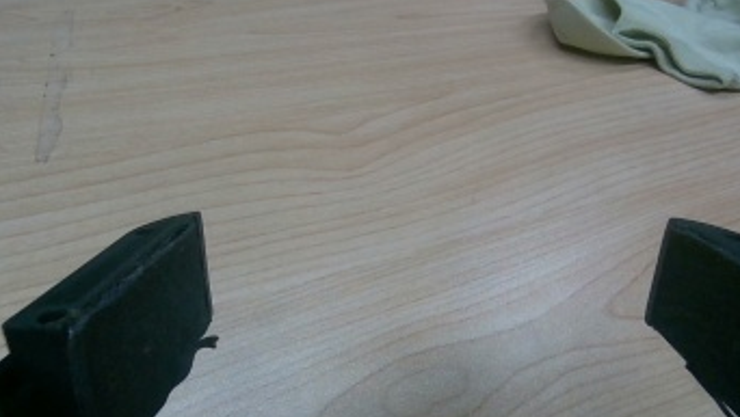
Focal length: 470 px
depth at the spot at column 507, row 89 - 9.4 in.
distance from camera to the spot at column 165, row 247 - 3.1 in.
the spot at column 349, row 68 compared to the spot at column 187, row 199, nearer - The spot at column 187, row 199.
the spot at column 202, row 87 depth - 9.2 in.
depth to the spot at column 48, row 173 - 7.3 in.
the spot at column 446, row 338 distance to camera - 5.5 in.
